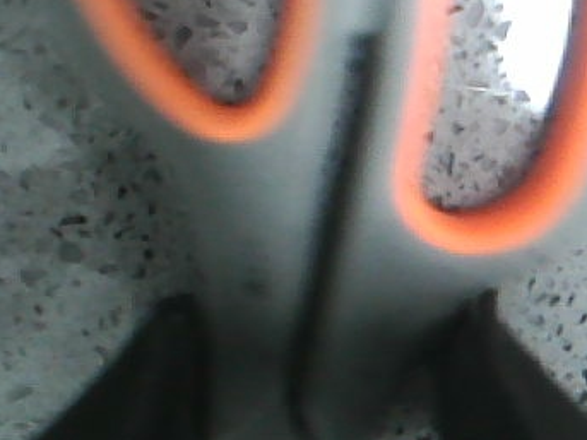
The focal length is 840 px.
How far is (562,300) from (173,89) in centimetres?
6.3

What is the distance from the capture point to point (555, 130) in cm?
11.4

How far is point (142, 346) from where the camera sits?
0.100 meters

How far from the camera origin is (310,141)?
0.111 metres

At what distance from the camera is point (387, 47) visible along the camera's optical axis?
108mm

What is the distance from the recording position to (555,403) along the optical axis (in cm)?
9.0

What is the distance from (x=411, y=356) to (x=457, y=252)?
17 mm

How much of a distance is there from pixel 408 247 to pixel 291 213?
0.016 meters

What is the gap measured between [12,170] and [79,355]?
2.9 cm

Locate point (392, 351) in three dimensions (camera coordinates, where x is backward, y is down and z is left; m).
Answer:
(-0.120, 0.018, -0.014)

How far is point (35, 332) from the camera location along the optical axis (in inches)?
5.01

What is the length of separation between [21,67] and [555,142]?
0.073 metres

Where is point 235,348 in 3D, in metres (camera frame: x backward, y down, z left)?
(-0.120, 0.017, 0.008)

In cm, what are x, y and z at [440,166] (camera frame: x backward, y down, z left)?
(-11.7, -0.7, -2.1)

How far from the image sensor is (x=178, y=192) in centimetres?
11.6

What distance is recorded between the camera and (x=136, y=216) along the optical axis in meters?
0.120

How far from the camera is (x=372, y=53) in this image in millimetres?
109
